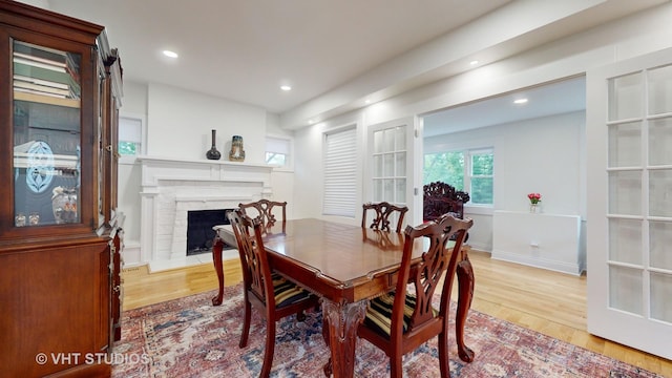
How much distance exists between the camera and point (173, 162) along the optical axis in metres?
3.85

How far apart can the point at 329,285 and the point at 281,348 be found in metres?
1.03

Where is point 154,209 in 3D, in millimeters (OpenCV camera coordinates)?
(-2570, 290, 3729)

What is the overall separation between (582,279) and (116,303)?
4.78 metres

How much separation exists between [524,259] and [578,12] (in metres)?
3.35

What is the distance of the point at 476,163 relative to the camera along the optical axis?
5297 mm

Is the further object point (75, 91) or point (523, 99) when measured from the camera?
point (523, 99)

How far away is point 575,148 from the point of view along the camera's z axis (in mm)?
3924

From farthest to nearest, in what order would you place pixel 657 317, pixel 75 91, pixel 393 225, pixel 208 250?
pixel 208 250 > pixel 393 225 > pixel 657 317 > pixel 75 91

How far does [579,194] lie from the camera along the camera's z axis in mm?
3900

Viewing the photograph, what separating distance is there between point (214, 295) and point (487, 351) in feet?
7.79

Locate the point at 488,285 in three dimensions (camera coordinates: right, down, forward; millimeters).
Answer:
(1773, 1115, 3051)

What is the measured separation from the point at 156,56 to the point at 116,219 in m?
2.08

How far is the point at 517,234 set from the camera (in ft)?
13.4

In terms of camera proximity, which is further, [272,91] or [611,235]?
[272,91]

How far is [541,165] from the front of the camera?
4266mm

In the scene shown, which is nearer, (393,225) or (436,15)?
(436,15)

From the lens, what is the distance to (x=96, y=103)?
4.66ft

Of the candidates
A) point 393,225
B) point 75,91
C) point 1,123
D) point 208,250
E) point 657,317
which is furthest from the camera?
point 208,250

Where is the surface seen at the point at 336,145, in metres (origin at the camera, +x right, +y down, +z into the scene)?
(0.01, -0.73, 4.41)

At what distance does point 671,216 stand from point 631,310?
676mm

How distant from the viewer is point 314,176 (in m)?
4.83

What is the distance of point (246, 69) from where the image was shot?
10.8ft
